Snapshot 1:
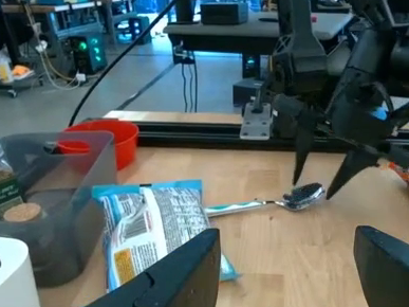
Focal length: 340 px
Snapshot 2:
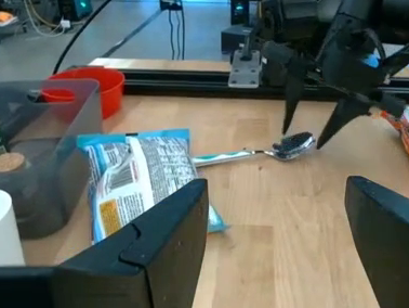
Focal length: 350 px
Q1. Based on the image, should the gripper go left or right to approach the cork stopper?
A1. Left

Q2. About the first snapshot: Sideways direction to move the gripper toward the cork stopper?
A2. Left

